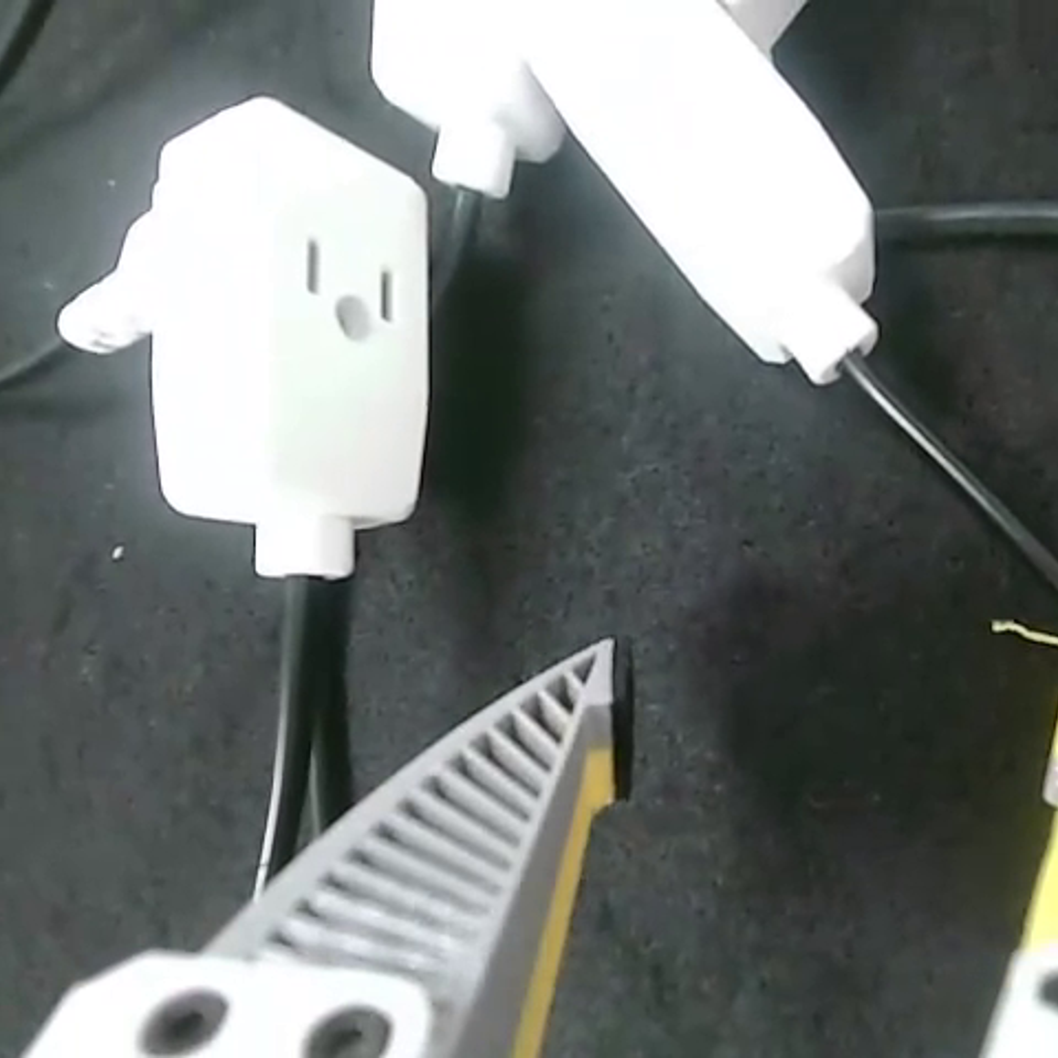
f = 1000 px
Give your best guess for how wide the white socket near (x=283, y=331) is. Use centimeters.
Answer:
Close to 4.9 centimeters.
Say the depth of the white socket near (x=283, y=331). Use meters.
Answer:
About 0.119 meters from the camera.
